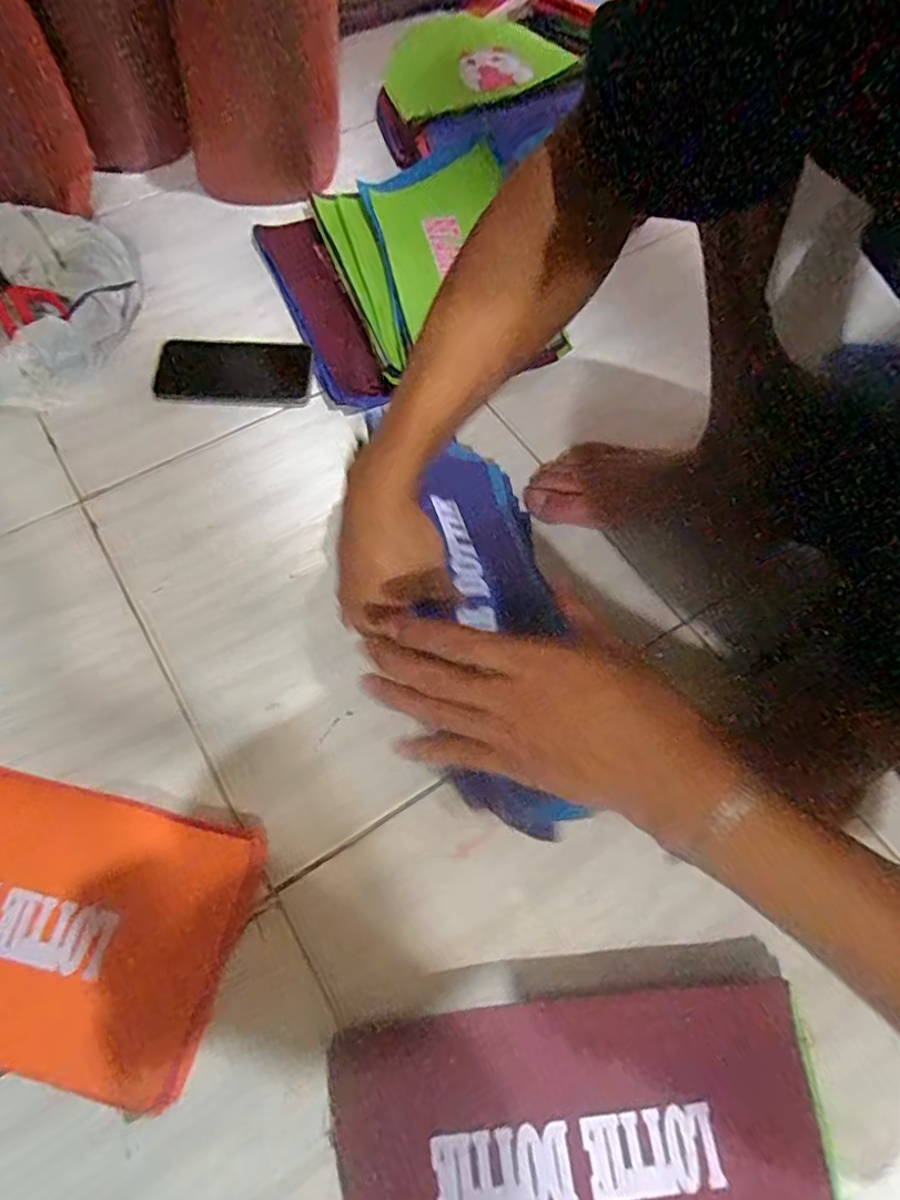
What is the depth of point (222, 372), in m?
0.660
